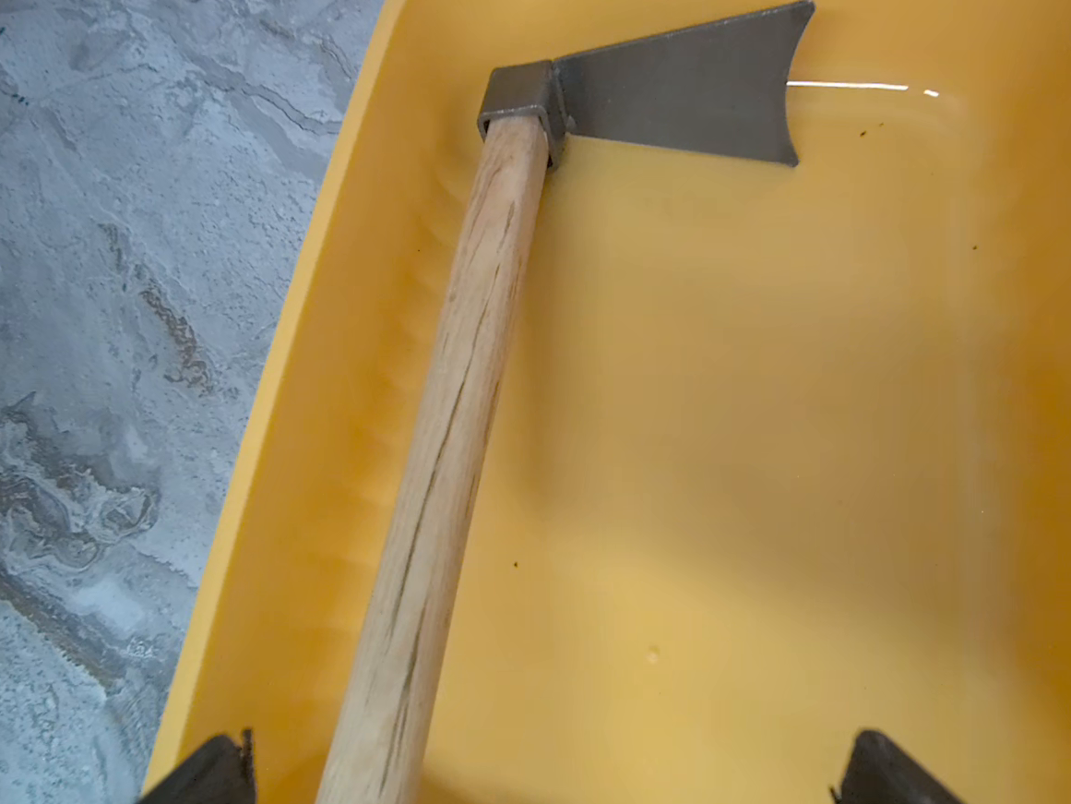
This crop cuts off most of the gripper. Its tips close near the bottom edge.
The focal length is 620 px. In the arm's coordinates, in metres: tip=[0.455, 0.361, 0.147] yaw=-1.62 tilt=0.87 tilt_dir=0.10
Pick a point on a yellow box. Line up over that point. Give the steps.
Yellow box: at (870, 482)
Going straight down, the gripper lands at: (615, 730)
Offset right in the image ≈ 0.090 m
Offset up in the image ≈ 0.074 m
Image right, in the arm's axes = (cos(yaw), sin(yaw)) = (cos(-1.62), sin(-1.62)) = (-0.049, -0.999)
Image up, in the arm's axes = (-sin(yaw), cos(yaw)) = (0.999, -0.049)
Move = offset right * image right + offset up * image up = 0.090 * (-0.049, -0.999) + 0.074 * (0.999, -0.049) = (0.070, -0.094) m
Target = tip + move = (0.455, 0.361) + (0.070, -0.094) = (0.525, 0.267) m
Length of the move = sqrt(0.070^2 + (-0.094)^2) = 0.117 m
Lined up already (within 0.02 m)? 0.117 >= 0.02, so no
